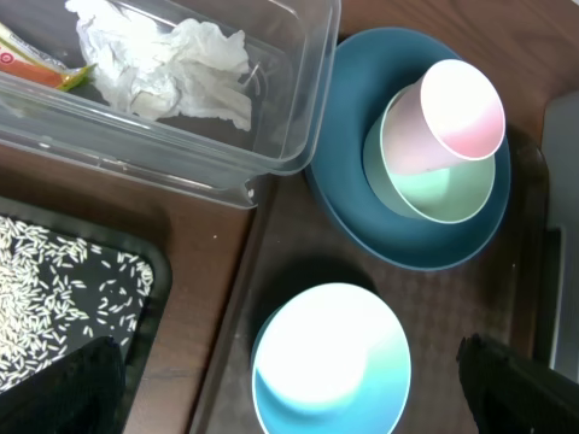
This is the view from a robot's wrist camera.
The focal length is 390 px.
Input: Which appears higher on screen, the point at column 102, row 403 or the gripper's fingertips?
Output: The gripper's fingertips are higher in the image.
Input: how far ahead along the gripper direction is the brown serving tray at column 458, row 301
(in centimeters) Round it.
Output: 23 centimetres ahead.
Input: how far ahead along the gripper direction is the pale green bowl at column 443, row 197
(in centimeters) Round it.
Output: 25 centimetres ahead.
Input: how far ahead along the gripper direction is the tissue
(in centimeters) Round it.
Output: 21 centimetres ahead.
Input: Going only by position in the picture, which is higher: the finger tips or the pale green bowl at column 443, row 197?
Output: In the picture, the pale green bowl at column 443, row 197 appears higher than the finger tips.
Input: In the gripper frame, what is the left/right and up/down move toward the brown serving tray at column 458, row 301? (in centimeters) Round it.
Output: It's 16 centimetres to the right and 16 centimetres down in the gripper's frame.
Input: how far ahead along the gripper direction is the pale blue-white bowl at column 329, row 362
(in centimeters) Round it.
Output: 16 centimetres ahead.
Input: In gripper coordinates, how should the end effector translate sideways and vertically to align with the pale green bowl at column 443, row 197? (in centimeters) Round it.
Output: Aligning the claw with the pale green bowl at column 443, row 197 in gripper coordinates takes 14 centimetres to the right and 6 centimetres down.
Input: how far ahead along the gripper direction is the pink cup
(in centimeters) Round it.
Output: 24 centimetres ahead.
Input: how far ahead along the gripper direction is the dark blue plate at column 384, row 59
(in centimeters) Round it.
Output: 30 centimetres ahead.
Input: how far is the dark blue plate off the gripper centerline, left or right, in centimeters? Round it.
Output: Estimate: 8 centimetres to the right.
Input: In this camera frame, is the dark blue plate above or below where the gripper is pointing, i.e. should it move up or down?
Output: In the picture, up.
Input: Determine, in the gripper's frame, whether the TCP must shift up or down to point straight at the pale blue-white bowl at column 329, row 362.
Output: You'd move down.
